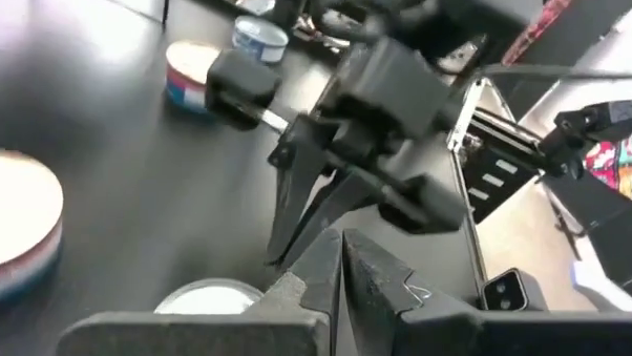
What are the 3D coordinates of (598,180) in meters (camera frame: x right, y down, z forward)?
(1.836, 0.014, 2.212)

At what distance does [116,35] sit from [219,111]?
30.6 cm

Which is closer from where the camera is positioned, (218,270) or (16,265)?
(16,265)

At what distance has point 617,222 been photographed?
217.6cm

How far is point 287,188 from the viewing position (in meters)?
0.21

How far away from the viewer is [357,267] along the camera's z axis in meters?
0.08

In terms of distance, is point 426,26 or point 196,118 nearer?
point 426,26

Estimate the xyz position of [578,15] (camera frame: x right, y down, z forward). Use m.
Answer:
(2.362, -1.462, 3.082)

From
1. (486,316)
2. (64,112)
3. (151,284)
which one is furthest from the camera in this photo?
(64,112)

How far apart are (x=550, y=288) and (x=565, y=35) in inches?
102.05

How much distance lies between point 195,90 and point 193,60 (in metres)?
0.04

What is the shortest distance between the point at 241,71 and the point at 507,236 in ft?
7.10

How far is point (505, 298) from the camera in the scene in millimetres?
325

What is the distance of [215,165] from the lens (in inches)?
13.31

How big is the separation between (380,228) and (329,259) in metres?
0.30

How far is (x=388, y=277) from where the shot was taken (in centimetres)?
7.1

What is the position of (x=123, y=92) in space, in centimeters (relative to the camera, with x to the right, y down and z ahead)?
(-20.7, -9.1, 36.1)

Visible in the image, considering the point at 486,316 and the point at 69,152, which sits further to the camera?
the point at 69,152

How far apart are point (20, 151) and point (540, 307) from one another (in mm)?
455

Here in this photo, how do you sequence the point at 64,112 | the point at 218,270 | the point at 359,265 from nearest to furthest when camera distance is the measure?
the point at 359,265 → the point at 218,270 → the point at 64,112

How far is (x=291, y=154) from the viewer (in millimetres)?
208

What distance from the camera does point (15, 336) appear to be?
182mm

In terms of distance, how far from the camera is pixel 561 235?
2.27 meters
